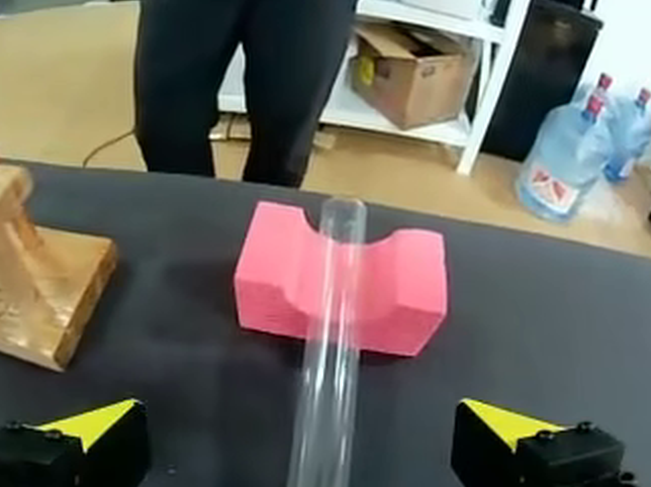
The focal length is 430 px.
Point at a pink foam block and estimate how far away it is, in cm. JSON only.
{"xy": [284, 281], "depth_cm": 16.0}
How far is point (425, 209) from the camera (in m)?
1.359
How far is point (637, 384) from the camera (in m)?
0.177
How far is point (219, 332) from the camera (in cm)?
18.1
